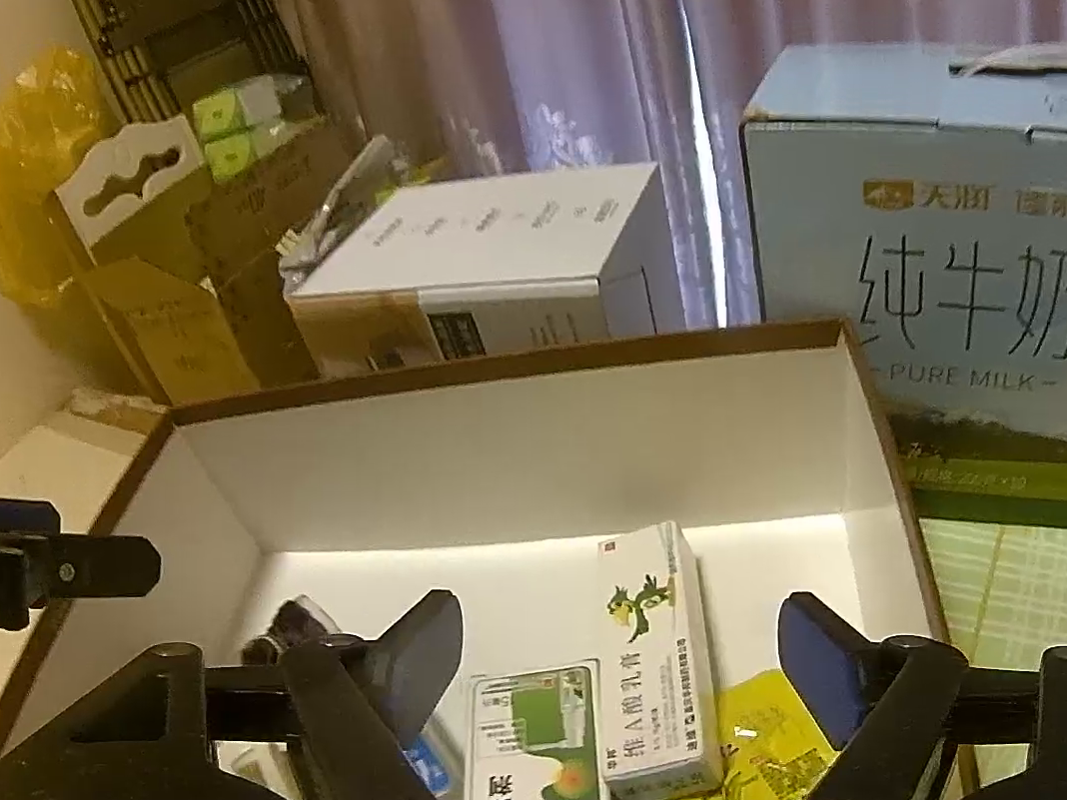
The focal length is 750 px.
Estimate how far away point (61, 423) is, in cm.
124.4
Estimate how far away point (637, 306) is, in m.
0.371
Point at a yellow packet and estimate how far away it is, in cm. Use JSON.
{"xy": [774, 748], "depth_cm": 25.8}
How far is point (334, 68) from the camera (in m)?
1.530
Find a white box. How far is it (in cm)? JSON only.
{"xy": [563, 257], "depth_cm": 34.3}
